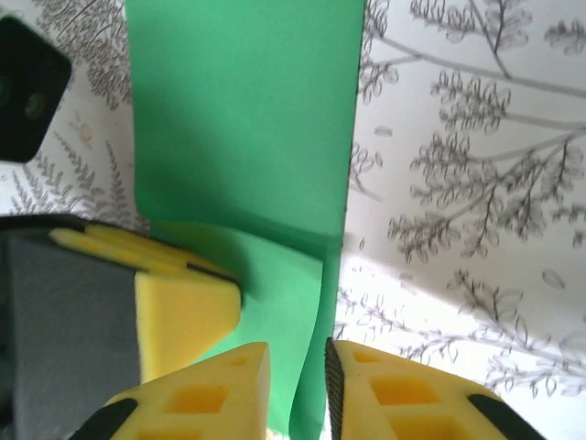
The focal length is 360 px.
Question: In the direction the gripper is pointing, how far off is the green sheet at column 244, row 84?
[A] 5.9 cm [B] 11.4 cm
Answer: [A]

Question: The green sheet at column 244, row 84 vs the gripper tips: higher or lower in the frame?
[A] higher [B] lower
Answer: [A]

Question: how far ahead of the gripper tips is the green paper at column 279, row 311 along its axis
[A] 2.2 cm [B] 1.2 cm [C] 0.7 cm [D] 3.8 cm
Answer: [D]

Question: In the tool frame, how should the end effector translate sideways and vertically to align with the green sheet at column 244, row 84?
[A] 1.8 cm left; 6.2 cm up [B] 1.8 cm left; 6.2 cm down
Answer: [A]

